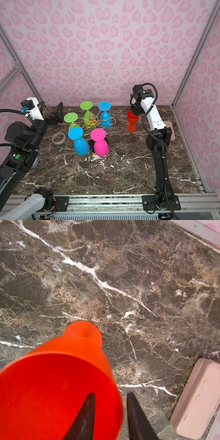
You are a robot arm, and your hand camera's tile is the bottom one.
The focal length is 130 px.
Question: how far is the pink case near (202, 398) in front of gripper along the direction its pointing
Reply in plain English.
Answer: The forward distance from the fingertips along the gripper's pointing direction to the pink case near (202, 398) is 11 centimetres.

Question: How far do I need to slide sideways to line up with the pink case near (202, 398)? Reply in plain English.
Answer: Laterally, the pink case near (202, 398) lies away from the gripper tips by 19 centimetres right.

